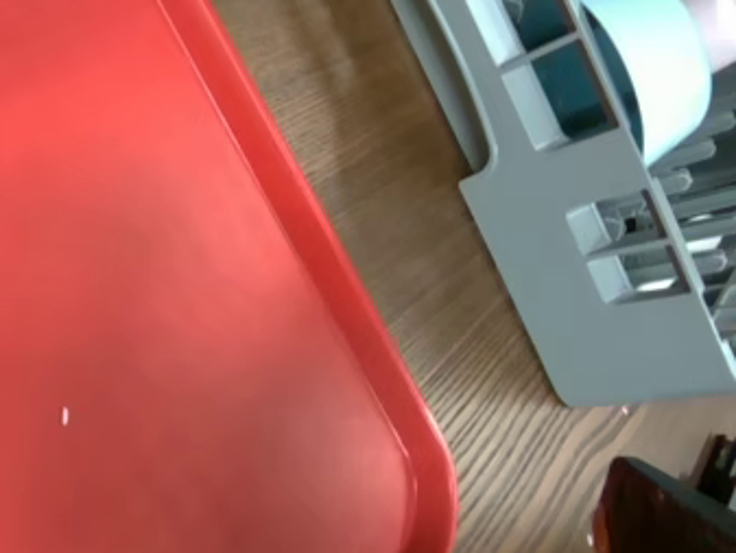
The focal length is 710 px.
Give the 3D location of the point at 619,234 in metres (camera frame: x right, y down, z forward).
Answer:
(0.135, -0.023, 0.410)

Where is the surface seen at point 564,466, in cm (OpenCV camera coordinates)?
(11.8, 11.7, 46.4)

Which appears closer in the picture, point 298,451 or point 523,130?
point 298,451

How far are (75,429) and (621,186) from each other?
290mm

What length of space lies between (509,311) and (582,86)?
14.2cm

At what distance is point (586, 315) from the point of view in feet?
1.412

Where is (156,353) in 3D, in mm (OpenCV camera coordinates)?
(-85, 31, 275)

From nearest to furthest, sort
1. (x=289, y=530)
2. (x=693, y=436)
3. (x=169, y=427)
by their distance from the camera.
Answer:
1. (x=169, y=427)
2. (x=289, y=530)
3. (x=693, y=436)

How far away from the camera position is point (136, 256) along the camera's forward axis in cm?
27.6

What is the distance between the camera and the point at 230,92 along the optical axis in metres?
0.314

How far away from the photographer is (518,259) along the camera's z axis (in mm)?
437

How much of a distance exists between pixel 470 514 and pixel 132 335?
0.219 metres

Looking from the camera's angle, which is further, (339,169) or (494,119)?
(494,119)

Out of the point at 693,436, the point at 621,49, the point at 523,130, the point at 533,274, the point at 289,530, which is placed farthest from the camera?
the point at 693,436

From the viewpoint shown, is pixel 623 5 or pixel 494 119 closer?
pixel 623 5

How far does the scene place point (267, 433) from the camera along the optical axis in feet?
1.006

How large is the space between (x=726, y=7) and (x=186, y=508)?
1.408 feet

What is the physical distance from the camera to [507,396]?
0.436m

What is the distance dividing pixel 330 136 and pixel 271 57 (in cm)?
5.1

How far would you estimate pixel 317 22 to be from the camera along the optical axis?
1.239ft

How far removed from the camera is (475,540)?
395mm

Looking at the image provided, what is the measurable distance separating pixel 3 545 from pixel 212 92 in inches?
7.97

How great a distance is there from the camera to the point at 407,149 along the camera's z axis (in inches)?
16.16
